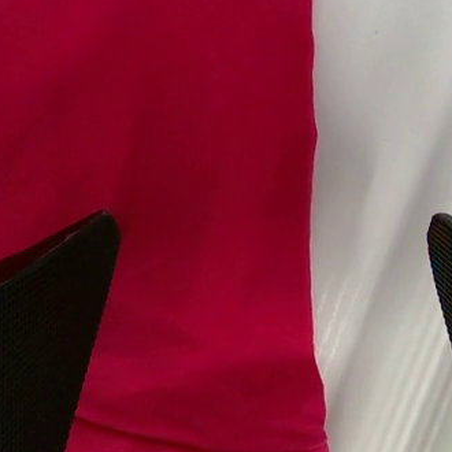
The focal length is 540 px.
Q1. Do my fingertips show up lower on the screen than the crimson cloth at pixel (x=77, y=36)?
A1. yes

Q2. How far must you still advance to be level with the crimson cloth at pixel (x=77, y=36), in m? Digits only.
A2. 0.033

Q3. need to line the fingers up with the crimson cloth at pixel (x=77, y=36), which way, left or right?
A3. left

